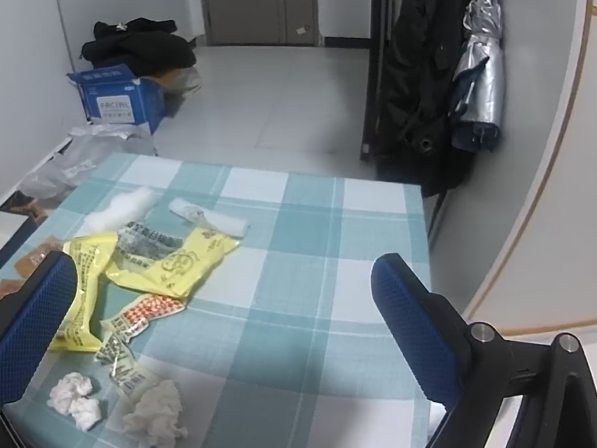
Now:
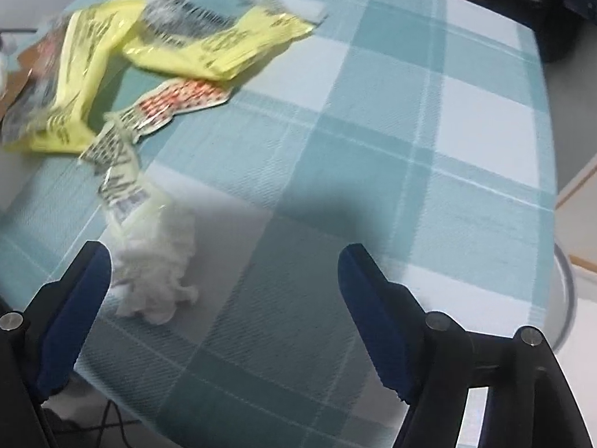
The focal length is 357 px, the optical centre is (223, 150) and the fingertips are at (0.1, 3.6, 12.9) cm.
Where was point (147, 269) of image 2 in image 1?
[154, 421]
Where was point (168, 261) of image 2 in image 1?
[167, 415]
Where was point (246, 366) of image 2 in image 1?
out of view
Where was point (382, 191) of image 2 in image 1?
[297, 353]
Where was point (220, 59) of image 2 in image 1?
[177, 284]
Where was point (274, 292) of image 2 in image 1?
[236, 424]
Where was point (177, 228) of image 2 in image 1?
[168, 396]
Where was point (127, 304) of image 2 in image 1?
[145, 442]
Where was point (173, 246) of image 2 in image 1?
[168, 406]
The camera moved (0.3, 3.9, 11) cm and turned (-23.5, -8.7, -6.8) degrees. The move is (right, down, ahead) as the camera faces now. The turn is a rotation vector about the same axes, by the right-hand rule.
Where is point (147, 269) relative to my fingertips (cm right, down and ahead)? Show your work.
Match in image 1: (154, 421)
Lens distortion: too large to triangulate
Estimated depth ≈ 14.2 cm
Right of the camera ≈ -3.2 cm
Down from the camera ≈ 5.0 cm
Offset = (right, down, depth) − fingertips = (-3.2, 5.0, 14.2) − (0.1, 3.6, 12.9) = (-3.3, 1.4, 1.3) cm
Would closing now pinch that exact spot? maybe
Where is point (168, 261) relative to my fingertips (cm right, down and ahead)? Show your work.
Match in image 1: (167, 415)
Lens distortion: too large to triangulate
Estimated depth ≈ 14.5 cm
Right of the camera ≈ -2.3 cm
Down from the camera ≈ 4.7 cm
Offset = (right, down, depth) − fingertips = (-2.3, 4.7, 14.5) − (0.1, 3.6, 12.9) = (-2.4, 1.1, 1.6) cm
Would closing now pinch that exact spot? maybe
